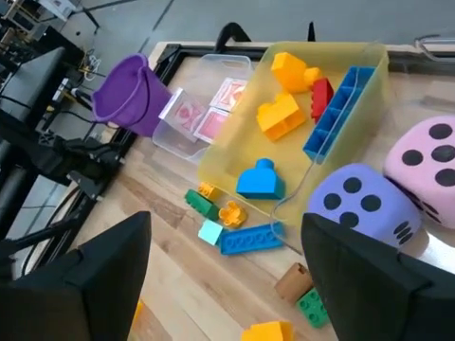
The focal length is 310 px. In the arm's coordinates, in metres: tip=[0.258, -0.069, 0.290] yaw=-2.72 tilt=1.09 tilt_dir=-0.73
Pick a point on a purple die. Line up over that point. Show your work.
Purple die: pixel (356, 199)
Spot straight below the gripper: (396, 320)
Error right in the image ≈ 0.012 m (as if seen from straight overhead; perspective puts the point's pixel left of the landing spot)
Error up in the image ≈ 0.099 m
Image right, in the arm's axes = (cos(yaw), sin(yaw)) = (cos(-2.72), sin(-2.72)) = (-0.912, -0.409)
Image up, in the arm's axes = (-sin(yaw), cos(yaw)) = (0.409, -0.912)
Move = error right × image right + error up × image up = 0.012 × (-0.912, -0.409) + 0.099 × (0.409, -0.912) = (0.030, -0.095) m
Goal = tip + move = (0.258, -0.069) + (0.030, -0.095) = (0.288, -0.164) m
Length of the move = √(0.030² + (-0.095)²) = 0.100 m
Lined up already (within 0.02 m)? 0.100 ≥ 0.02, so no
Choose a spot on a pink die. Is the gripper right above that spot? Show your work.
Pink die: pixel (443, 160)
Spot straight below the gripper: (396, 320)
Error right in the image ≈ 0.088 m
Error up in the image ≈ 0.112 m
Image right, in the arm's axes = (cos(yaw), sin(yaw)) = (cos(-2.72), sin(-2.72)) = (-0.912, -0.409)
Image up, in the arm's axes = (-sin(yaw), cos(yaw)) = (0.409, -0.912)
Move = error right × image right + error up × image up = 0.088 × (-0.912, -0.409) + 0.112 × (0.409, -0.912) = (-0.034, -0.138) m
Goal = tip + move = (0.258, -0.069) + (-0.034, -0.138) = (0.224, -0.207) m
Length of the move = √((-0.034)² + (-0.138)²) = 0.142 m
Lined up (within 0.02 m)? 0.142 ≥ 0.02, so no
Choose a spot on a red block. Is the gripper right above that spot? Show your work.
Red block: pixel (321, 90)
Spot straight below the gripper: (396, 320)
Error right in the image ≈ 0.006 m (as if seen from straight overhead; perspective puts the point's pixel left of the landing spot)
Error up in the image ≈ 0.293 m
Image right, in the arm's axes = (cos(yaw), sin(yaw)) = (cos(-2.72), sin(-2.72)) = (-0.912, -0.409)
Image up, in the arm's axes = (-sin(yaw), cos(yaw)) = (0.409, -0.912)
Move = error right × image right + error up × image up = 0.006 × (-0.912, -0.409) + 0.293 × (0.409, -0.912) = (0.114, -0.270) m
Goal = tip + move = (0.258, -0.069) + (0.114, -0.270) = (0.372, -0.339) m
Length of the move = √(0.114² + (-0.270)²) = 0.293 m
Lined up (within 0.02 m)? 0.293 ≥ 0.02, so no
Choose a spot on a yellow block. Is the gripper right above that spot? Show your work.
Yellow block: pixel (209, 190)
Spot straight below the gripper: (396, 320)
Error right in the image ≈ -0.208 m
Error up in the image ≈ 0.214 m
Image right, in the arm's axes = (cos(yaw), sin(yaw)) = (cos(-2.72), sin(-2.72)) = (-0.912, -0.409)
Image up, in the arm's axes = (-sin(yaw), cos(yaw)) = (0.409, -0.912)
Move = error right × image right + error up × image up = -0.208 × (-0.912, -0.409) + 0.214 × (0.409, -0.912) = (0.277, -0.110) m
Goal = tip + move = (0.258, -0.069) + (0.277, -0.110) = (0.535, -0.179) m
Length of the move = √(0.277² + (-0.110)²) = 0.298 m
Lined up (within 0.02 m)? 0.298 ≥ 0.02, so no
